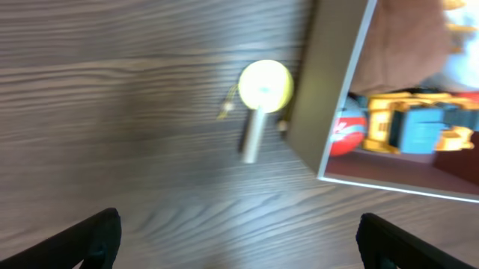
**How far must you still advance to be level with the pale yellow disc toy at (x=265, y=84)? (Unit: cm)**
Close to 15.9 centimetres.

**does the gripper's pointing line pass within 1 centimetre of the pale yellow disc toy at (x=265, y=84)**
No.

